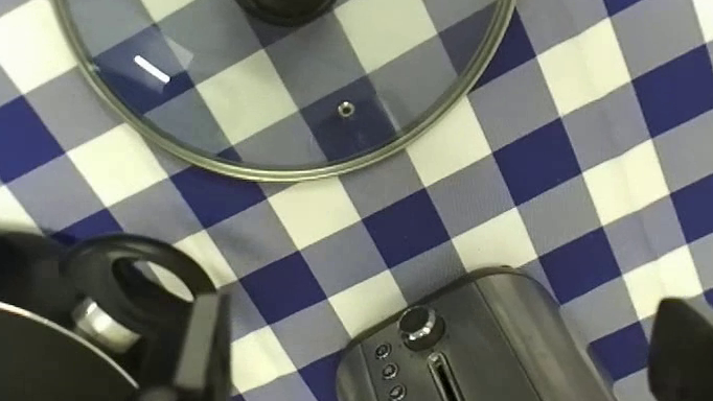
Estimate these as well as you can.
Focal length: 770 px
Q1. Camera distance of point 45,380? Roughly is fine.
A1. Its depth is about 49 centimetres.

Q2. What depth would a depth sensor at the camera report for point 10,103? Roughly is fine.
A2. Point 10,103 sits about 44 centimetres away.

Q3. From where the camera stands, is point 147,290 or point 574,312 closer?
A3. Point 147,290, it seems.

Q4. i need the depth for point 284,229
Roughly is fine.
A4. The depth is 49 centimetres.

